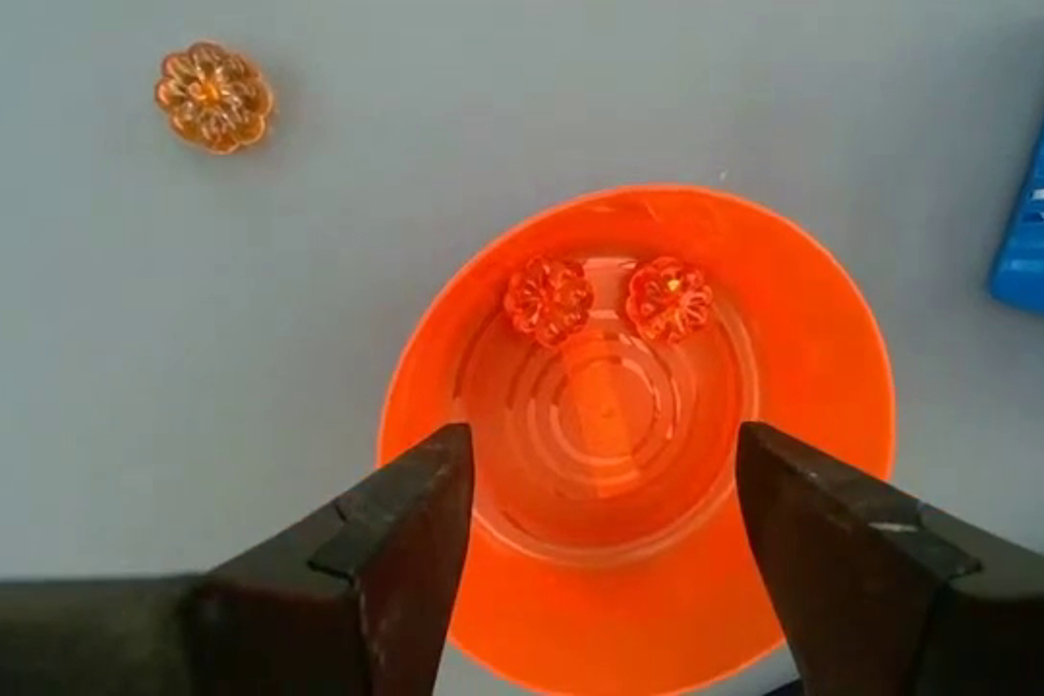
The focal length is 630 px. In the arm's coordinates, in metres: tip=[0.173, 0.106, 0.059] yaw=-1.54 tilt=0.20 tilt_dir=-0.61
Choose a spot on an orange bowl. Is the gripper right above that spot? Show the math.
Orange bowl: at (635, 426)
Where the gripper would land: (556, 369)
Gap right in the image ≈ 0.022 m
Gap up in the image ≈ -0.017 m
Image right, in the arm's axes = (cos(yaw), sin(yaw)) = (cos(-1.54), sin(-1.54)) = (0.031, -1.000)
Image up, in the arm's axes = (-sin(yaw), cos(yaw)) = (1.000, 0.031)
Move = gap right × image right + gap up × image up = 0.022 × (0.031, -1.000) + (-0.017) × (1.000, 0.031) = (-0.016, -0.023) m
Target = tip + move = (0.173, 0.106) + (-0.016, -0.023) = (0.157, 0.083) m
Length of the move = √((-0.016)² + (-0.023)²) = 0.028 m
Lined up (within 0.02 m)? 0.028 ≥ 0.02, so no
